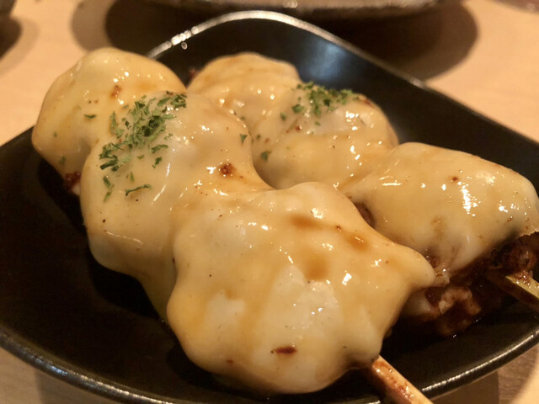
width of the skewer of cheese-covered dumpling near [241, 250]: 5.2 cm
